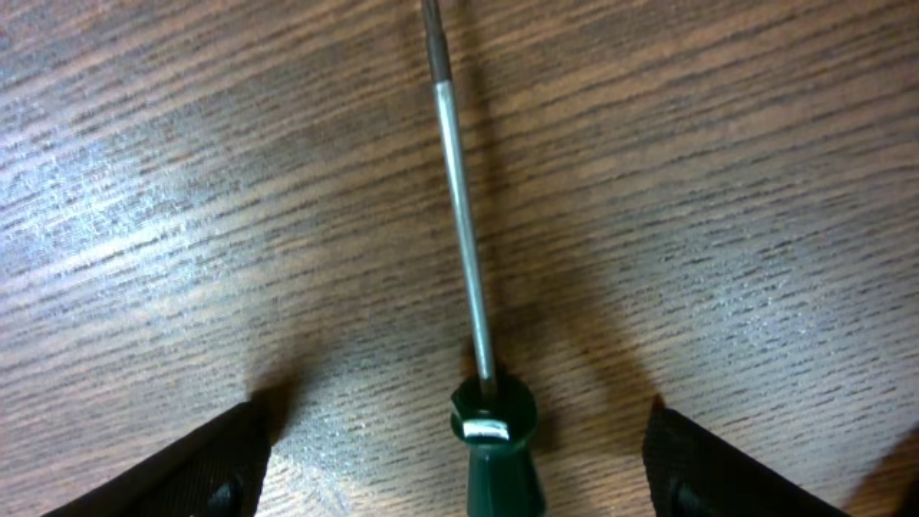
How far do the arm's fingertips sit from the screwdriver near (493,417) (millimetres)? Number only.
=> 14
